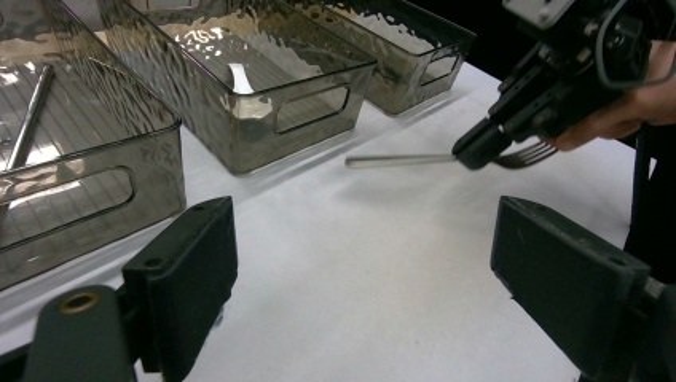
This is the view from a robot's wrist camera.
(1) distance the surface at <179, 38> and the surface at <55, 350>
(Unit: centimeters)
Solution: ~45.4 cm
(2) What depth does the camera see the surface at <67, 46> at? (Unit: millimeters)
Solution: ~317 mm
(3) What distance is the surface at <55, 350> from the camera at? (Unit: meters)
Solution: ~0.050 m
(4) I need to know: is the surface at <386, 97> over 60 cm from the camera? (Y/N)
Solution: N
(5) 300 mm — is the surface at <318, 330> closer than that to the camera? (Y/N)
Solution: Y
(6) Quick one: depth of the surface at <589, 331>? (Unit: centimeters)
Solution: ~6.7 cm
